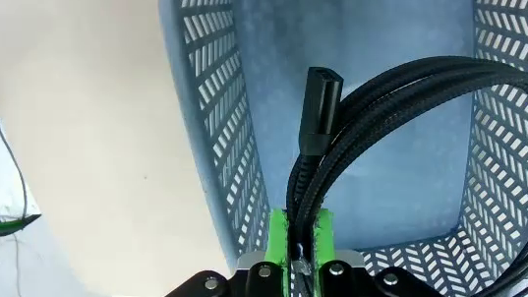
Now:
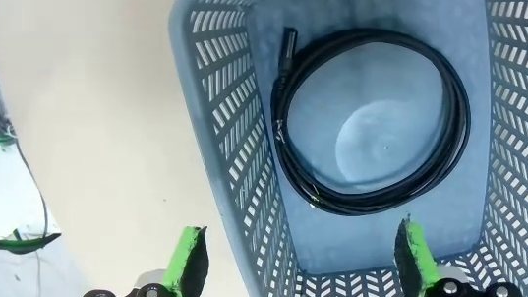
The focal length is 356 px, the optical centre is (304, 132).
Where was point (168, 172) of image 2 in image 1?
[149, 151]
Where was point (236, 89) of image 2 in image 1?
[221, 67]
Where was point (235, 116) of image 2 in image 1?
[219, 93]
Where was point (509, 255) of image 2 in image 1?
[488, 239]
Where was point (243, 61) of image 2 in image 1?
[228, 39]
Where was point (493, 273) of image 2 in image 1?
[471, 258]
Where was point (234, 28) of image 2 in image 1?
[221, 5]
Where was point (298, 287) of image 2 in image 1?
hidden
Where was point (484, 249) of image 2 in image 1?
[462, 233]
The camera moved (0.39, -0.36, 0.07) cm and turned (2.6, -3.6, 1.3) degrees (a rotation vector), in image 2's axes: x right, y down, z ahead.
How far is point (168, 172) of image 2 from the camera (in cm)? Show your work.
Match in image 1: (149, 151)
Lens distortion: too large to triangulate
Depth by eye: about 33.1 cm
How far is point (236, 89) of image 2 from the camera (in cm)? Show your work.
Match in image 1: (221, 67)
Lens distortion: small
Without the rotation = (221, 67) rotated by (-2.6, 3.6, -1.3) degrees = (244, 86)
Shift in x = 244 - 236 = 8 px, too small to triangulate
Depth by eye: about 23.4 cm
